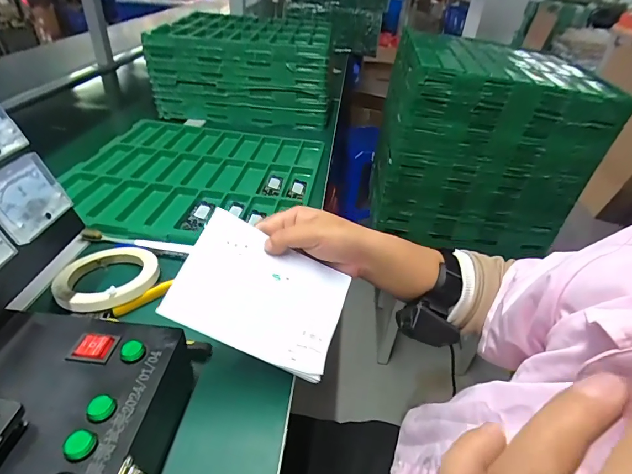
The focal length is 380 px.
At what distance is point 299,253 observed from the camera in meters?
0.36

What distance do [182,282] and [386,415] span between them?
1.07m

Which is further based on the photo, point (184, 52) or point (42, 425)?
point (184, 52)

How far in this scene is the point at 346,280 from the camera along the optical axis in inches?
14.37

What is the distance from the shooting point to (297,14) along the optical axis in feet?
6.44

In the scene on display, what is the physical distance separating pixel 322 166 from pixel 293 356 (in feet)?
2.00

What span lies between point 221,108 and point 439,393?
1043mm

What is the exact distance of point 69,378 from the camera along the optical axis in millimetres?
268

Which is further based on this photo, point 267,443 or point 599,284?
point 267,443

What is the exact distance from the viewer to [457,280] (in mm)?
386

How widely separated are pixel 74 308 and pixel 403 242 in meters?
0.35

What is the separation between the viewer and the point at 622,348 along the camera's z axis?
17.3 cm

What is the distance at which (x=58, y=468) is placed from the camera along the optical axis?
223 millimetres

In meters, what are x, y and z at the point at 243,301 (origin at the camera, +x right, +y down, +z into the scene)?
(-0.062, 0.055, 0.325)

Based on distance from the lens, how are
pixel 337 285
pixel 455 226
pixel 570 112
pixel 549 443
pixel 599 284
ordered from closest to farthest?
pixel 549 443 → pixel 599 284 → pixel 337 285 → pixel 570 112 → pixel 455 226

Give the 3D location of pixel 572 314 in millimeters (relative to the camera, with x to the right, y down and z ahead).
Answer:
(163, 49, 240)

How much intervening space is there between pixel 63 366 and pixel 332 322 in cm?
21.1

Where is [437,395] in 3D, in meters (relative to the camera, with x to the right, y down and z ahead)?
(0.378, 0.495, 1.179)

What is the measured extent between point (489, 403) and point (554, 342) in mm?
63

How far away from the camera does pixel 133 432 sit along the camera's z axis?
0.24 metres

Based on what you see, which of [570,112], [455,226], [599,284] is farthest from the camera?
[455,226]

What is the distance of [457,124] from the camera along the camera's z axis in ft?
2.40
